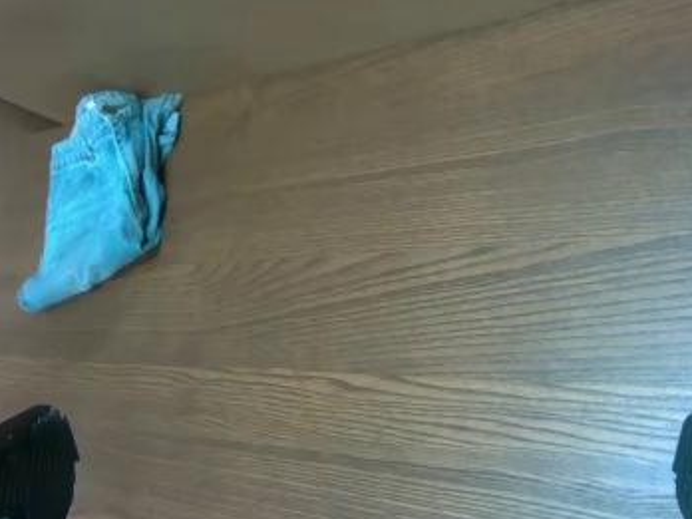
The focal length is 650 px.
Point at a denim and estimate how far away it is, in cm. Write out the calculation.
Location: (104, 219)
Endpoints: (83, 291), (129, 93)
Size in pixels = sqrt((129 - 83)**2 + (291 - 93)**2) = 203 px
True size ~ 27.2 cm
Distance = focal length * true size / size in pixels = 650 * 27.2 / 203 = 87.1 cm
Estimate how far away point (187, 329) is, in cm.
74.1
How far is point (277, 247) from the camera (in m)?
0.721
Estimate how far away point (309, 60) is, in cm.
79.9
